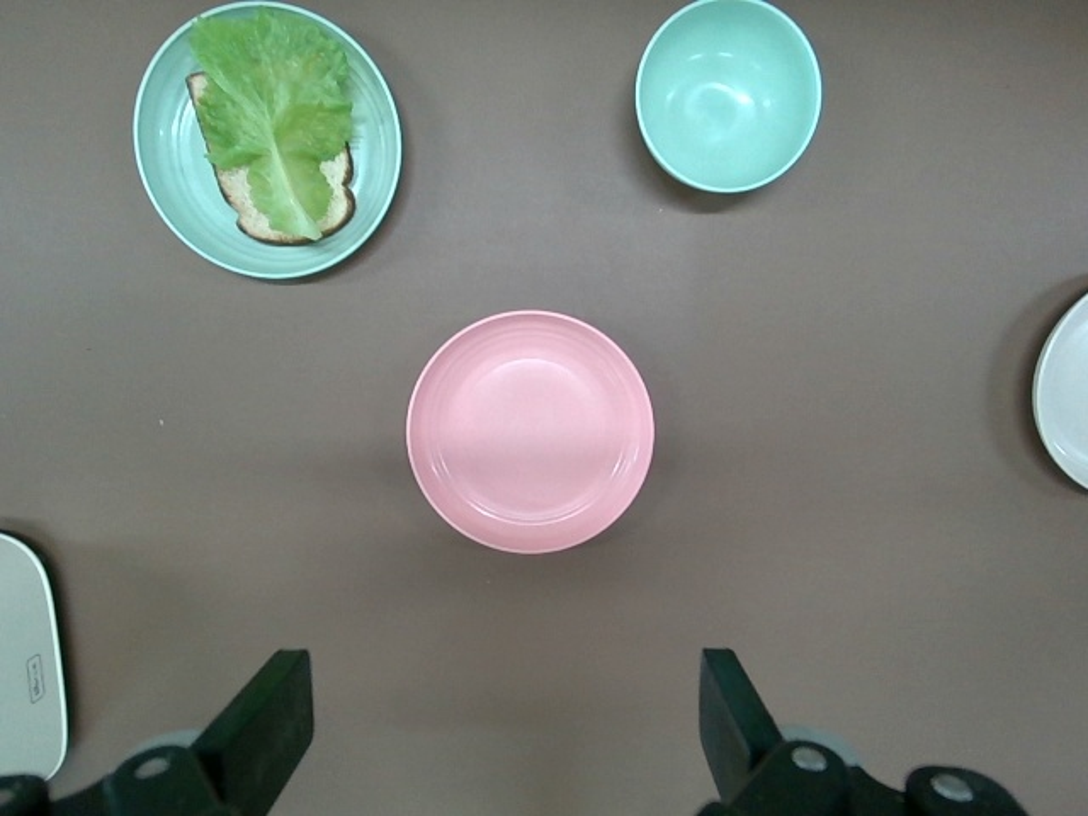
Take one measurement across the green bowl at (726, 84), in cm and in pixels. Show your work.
Real span ≈ 13.5 cm
Edge pixels: (636, 96), (820, 96)
Span in pixels = 820 - 636 = 184 px
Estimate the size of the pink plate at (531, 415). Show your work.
Real span ≈ 19.9 cm
Edge pixels: (420, 377), (640, 487)
Span in pixels = √((640 - 420)² + (487 - 377)²) = 246 px
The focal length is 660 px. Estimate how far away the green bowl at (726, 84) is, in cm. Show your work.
Distance = focal length × real span / span in pixels = 660 × 13.5 / 184 = 48.4 cm
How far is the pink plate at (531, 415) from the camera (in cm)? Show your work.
Distance = focal length × real span / span in pixels = 660 × 19.9 / 246 = 53.4 cm
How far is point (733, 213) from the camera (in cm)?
53.4
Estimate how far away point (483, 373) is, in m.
0.542
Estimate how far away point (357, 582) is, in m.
0.572
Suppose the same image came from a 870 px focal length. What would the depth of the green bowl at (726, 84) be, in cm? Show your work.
Distance = focal length × real span / span in pixels = 870 × 13.5 / 184 = 63.8 cm
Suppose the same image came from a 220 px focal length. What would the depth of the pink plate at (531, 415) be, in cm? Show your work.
Distance = focal length × real span / span in pixels = 220 × 19.9 / 246 = 17.8 cm
